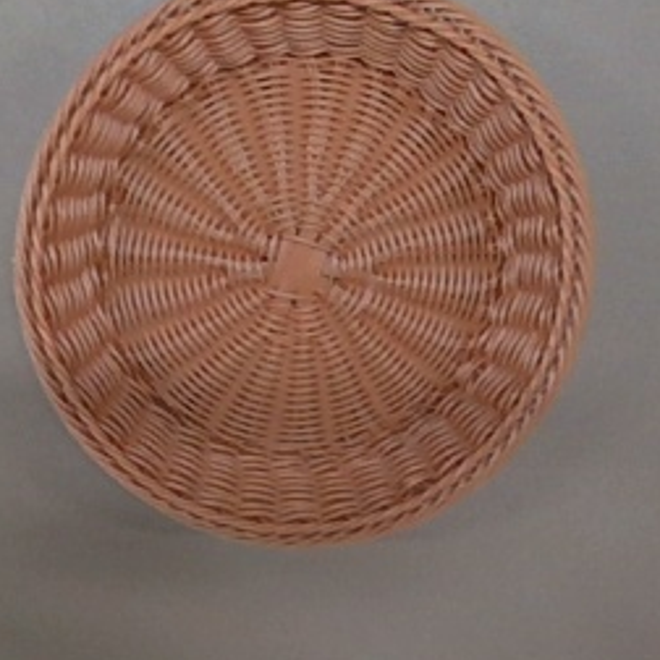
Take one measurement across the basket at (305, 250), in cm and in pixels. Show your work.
Actual size ≈ 28.9 cm
Opposite edges: (19, 254), (590, 254)
Size in the image = 590 − 19 = 571 px
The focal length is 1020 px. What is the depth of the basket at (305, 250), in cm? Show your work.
Depth = focal length × actual size ÷ size in the image = 1020 × 28.9 ÷ 571 = 51.6 cm
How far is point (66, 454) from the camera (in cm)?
60.6
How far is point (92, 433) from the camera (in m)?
0.547
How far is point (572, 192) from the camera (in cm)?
50.0
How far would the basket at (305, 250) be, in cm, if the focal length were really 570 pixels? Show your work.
Depth = focal length × actual size ÷ size in the image = 570 × 28.9 ÷ 571 = 28.8 cm
